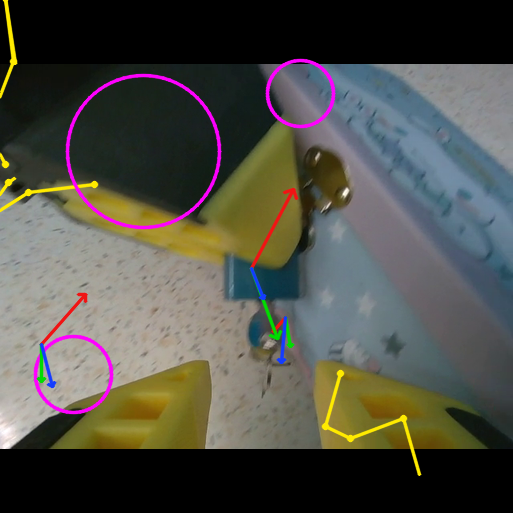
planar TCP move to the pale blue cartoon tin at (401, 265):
4 centimeters right, 4 centimeters up
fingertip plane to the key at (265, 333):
1 centimeter
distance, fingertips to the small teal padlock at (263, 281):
3 centimeters
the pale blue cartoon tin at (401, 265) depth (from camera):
8 centimeters
